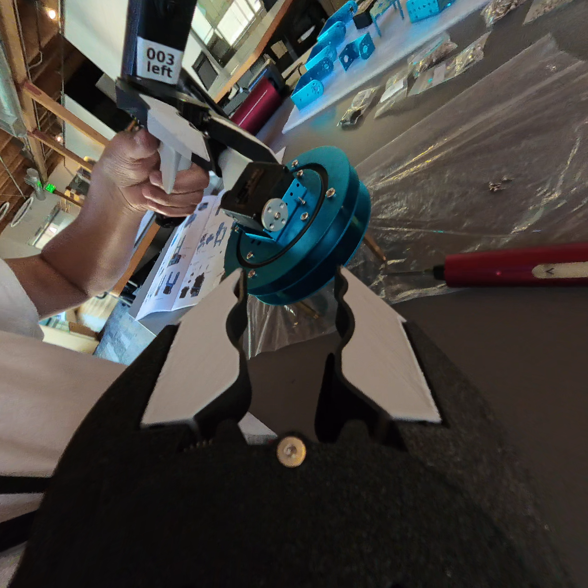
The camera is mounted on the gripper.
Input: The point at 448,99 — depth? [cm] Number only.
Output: 22.3
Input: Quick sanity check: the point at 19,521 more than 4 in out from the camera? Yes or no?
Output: Yes
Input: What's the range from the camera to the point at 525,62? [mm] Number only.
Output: 186
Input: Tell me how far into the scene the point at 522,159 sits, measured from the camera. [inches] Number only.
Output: 6.2
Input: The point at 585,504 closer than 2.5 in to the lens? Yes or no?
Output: No
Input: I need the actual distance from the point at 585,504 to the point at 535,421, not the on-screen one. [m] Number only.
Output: 0.027
